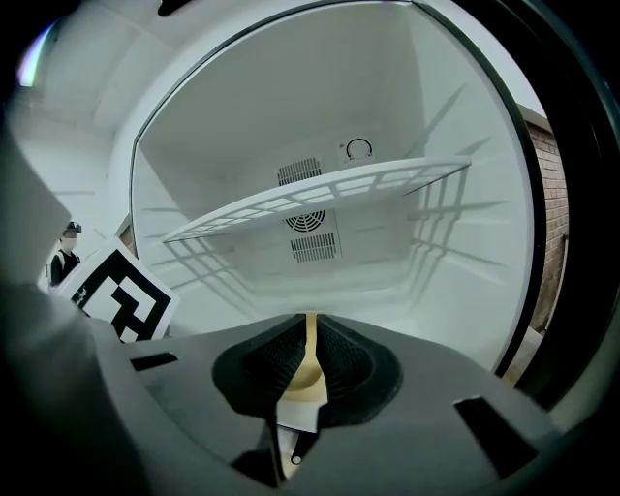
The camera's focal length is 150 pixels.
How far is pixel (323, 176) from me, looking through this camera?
approximately 9.9 centimeters
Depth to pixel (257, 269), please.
approximately 33.8 centimeters
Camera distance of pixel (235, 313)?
approximately 29.0 centimeters
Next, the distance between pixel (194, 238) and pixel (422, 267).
approximately 38.9 centimeters
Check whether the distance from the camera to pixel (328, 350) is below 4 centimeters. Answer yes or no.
no
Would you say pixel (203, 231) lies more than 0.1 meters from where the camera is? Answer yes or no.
yes
